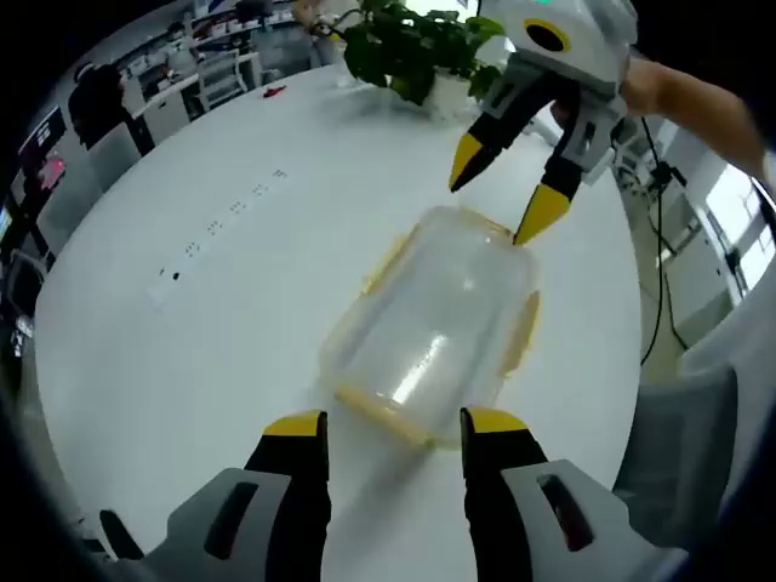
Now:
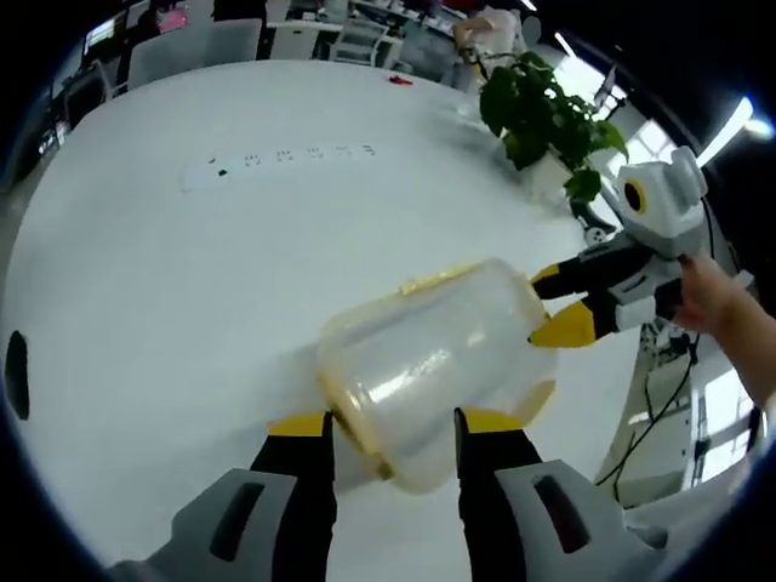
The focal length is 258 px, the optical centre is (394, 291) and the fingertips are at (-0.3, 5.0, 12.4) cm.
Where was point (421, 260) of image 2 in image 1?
[371, 243]
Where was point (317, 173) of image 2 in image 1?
[249, 225]
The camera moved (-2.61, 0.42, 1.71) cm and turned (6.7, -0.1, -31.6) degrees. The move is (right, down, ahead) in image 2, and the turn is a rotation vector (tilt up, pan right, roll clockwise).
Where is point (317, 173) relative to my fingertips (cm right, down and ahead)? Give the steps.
In image 1: (249, 225)
Lens distortion: too large to triangulate
Depth by eye ≈ 27.4 cm
Right of the camera ≈ -9.2 cm
Down from the camera ≈ -14.0 cm
From the fingertips = (right, down, depth) - fingertips = (-9.2, -14.0, 27.4) - (-0.3, 5.0, 12.4) = (-8.9, -19.0, 15.0) cm
If I closed now, would that point be between the fingertips? no
